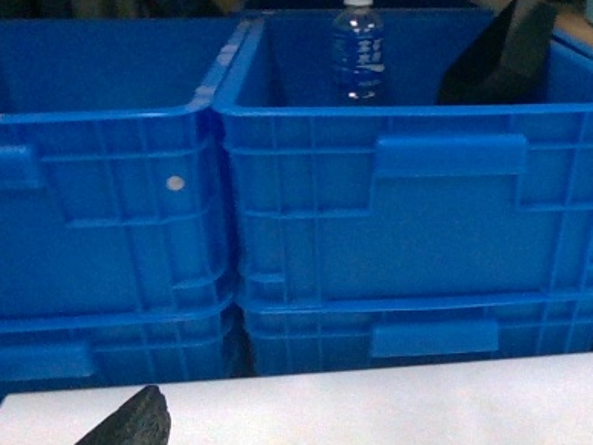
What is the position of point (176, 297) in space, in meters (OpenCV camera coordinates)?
(-0.088, 0.056, 0.470)

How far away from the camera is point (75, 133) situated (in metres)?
0.41

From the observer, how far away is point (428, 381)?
46.7 centimetres

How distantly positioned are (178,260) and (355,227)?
130mm

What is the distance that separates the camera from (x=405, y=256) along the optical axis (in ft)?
1.51

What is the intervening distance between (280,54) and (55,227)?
434 mm

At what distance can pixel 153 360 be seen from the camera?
494 mm

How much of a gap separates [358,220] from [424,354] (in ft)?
0.41

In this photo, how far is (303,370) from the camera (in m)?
0.51

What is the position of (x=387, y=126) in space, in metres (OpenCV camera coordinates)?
(0.060, -0.063, 0.409)

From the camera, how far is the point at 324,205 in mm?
441

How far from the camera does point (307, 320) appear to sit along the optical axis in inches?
19.09

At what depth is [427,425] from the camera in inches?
16.74

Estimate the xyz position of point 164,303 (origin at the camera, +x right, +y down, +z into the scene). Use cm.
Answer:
(-9.8, 6.1, 47.4)

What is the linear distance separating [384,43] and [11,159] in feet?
1.67

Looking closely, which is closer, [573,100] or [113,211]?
[113,211]

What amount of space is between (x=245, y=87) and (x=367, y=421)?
0.28m

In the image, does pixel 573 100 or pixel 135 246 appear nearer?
pixel 135 246

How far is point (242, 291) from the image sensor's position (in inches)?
19.23

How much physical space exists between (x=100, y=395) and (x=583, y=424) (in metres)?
0.36

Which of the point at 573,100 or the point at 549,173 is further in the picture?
the point at 573,100
